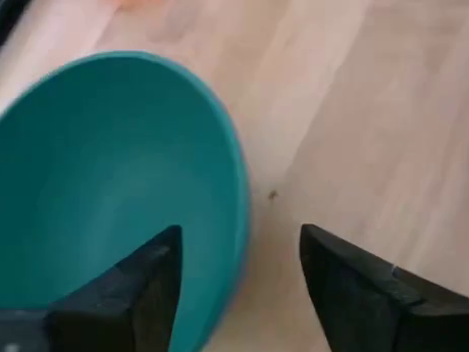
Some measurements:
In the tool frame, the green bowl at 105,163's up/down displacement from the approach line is 0.005 metres up.
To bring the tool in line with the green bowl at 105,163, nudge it left.
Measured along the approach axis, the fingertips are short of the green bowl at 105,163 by 0.080 metres.
